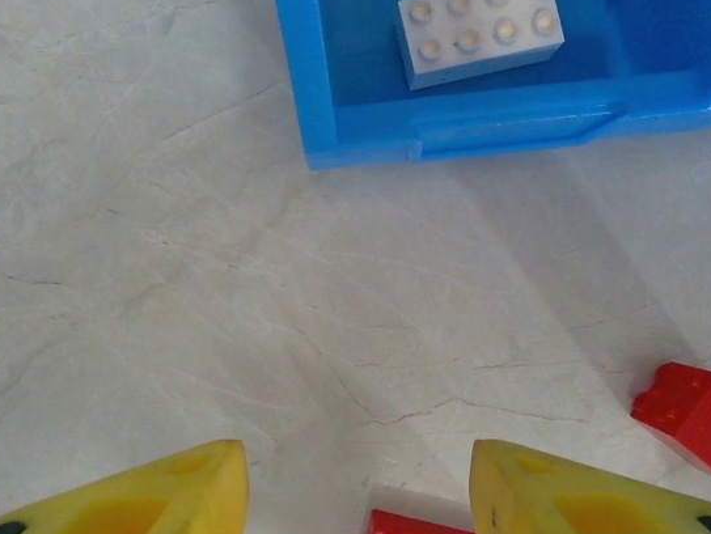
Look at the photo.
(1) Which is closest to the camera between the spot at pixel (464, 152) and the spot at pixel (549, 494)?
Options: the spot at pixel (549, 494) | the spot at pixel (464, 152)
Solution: the spot at pixel (549, 494)
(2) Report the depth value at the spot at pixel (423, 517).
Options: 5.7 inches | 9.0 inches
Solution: 9.0 inches
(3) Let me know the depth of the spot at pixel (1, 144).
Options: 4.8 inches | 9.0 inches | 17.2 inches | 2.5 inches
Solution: 9.0 inches
